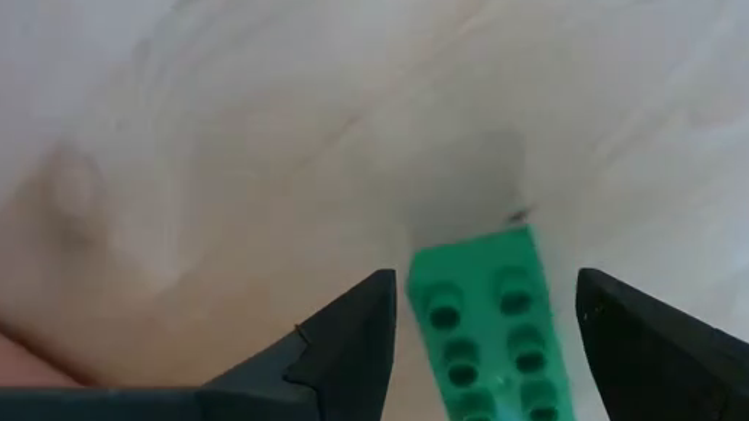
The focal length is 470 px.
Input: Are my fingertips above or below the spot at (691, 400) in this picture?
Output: above
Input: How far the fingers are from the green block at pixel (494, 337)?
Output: 3.0 centimetres
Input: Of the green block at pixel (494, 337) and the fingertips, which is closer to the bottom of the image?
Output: the green block at pixel (494, 337)
